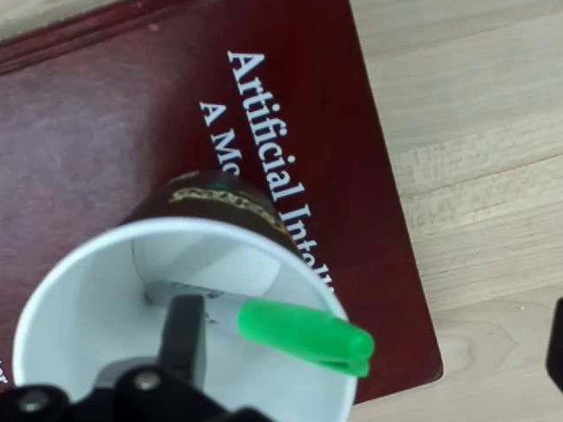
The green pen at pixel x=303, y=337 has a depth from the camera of 15.8 centimetres.
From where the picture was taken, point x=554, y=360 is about 15.9 centimetres away.
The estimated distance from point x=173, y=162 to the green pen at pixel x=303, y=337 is 12.2 centimetres.
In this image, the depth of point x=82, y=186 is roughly 25.8 centimetres.
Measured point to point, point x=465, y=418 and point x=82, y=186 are 23.2 centimetres apart.
